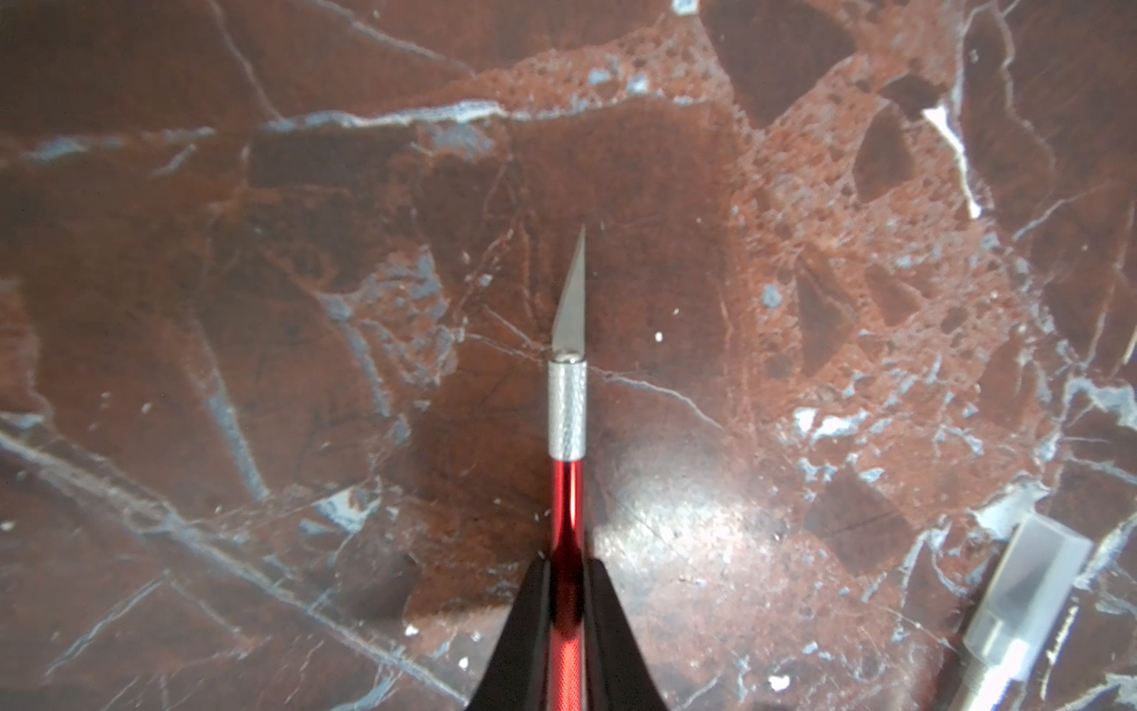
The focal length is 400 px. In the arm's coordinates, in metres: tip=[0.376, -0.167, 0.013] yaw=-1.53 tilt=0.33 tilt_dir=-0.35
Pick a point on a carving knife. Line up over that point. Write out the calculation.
Carving knife: pixel (567, 493)
Spot straight below the gripper: (566, 579)
Offset right in the picture ≈ 0.000 m
Offset up in the picture ≈ 0.022 m
Picture right, in the arm's axes = (cos(yaw), sin(yaw)) = (cos(-1.53), sin(-1.53)) = (0.041, -0.999)
Picture up, in the arm's axes = (-sin(yaw), cos(yaw)) = (0.999, 0.041)
Move = offset right * picture right + offset up * picture up = 0.000 * (0.041, -0.999) + 0.022 * (0.999, 0.041) = (0.022, 0.001) m
New position = tip + move = (0.376, -0.167) + (0.022, 0.001) = (0.398, -0.166) m
Length of the move = sqrt(0.022^2 + 0.001^2) = 0.022 m
Already lined up (within 0.02 m)? 0.022 >= 0.02, so no
